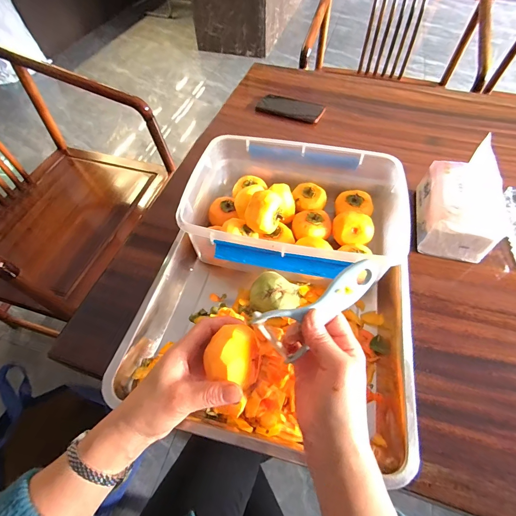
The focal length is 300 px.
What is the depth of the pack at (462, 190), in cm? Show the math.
Opposite edges: (481, 141), (480, 261)
True span across the line of sight ≈ 19.3 cm
Apparent span = √((481 - 480)² + (261 - 141)²) = 120 px
Depth = focal length · true span / apparent span = 300 · 19.3 / 120 = 48.2 cm
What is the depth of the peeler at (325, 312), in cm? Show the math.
Opposite edges: (274, 347), (371, 260)
True span across the line of sight ≈ 12.0 cm
Apparent span = √((371 - 274)² + (347 - 260)²) = 130 px
Depth = focal length · true span / apparent span = 300 · 12.0 / 130 = 27.7 cm
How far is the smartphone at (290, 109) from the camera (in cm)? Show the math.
Opposite edges: (257, 102), (322, 116)
True span across the line of sight ≈ 16.7 cm
Apparent span = √((322 - 257)² + (116 - 102)²) = 66 px
Depth = focal length · true span / apparent span = 300 · 16.7 / 66 = 75.9 cm
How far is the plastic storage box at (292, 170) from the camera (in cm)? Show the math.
Opposite edges: (179, 200), (410, 219)
True span across the line of sight ≈ 37.1 cm
Apparent span = √((410 - 179)² + (219 - 200)²) = 232 px
Depth = focal length · true span / apparent span = 300 · 37.1 / 232 = 48.0 cm
